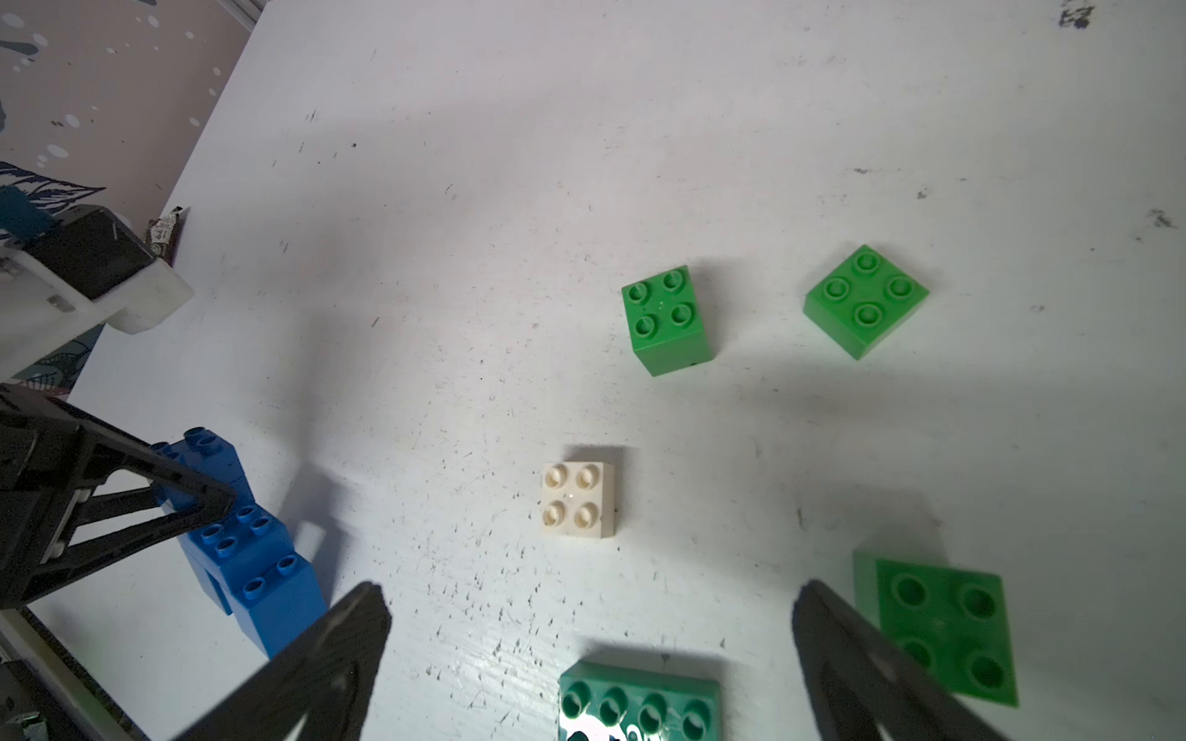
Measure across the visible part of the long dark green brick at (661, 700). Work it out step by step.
Actual span ≈ 6.5 cm
Edge pixels: (558, 700), (721, 700)
Apparent span = 721 − 558 = 163 px
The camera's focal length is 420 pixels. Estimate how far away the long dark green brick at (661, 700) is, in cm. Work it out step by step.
Depth = focal length × actual span / apparent span = 420 × 6.5 / 163 = 16.7 cm
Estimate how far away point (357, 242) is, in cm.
34.6
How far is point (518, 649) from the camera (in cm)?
20.5
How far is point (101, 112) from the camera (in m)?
0.504
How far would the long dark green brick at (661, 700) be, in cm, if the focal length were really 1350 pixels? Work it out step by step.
Depth = focal length × actual span / apparent span = 1350 × 6.5 / 163 = 53.8 cm
